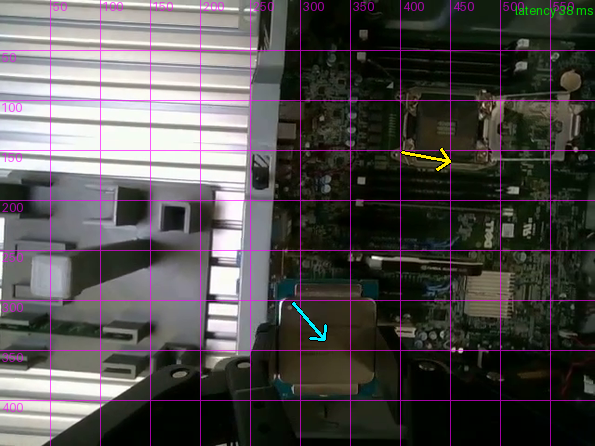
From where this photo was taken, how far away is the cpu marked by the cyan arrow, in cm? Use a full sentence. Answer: From the look of it, the cpu marked by the cyan arrow is 16.0 cm from the camera.
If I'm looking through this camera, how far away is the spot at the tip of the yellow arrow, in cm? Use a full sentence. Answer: From the viewpoint of this photo, the spot at the tip of the yellow arrow is 35.3 cm away.
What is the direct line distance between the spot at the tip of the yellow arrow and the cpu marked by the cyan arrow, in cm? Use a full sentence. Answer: The distance from the spot at the tip of the yellow arrow to the cpu marked by the cyan arrow is 26.1 cm.
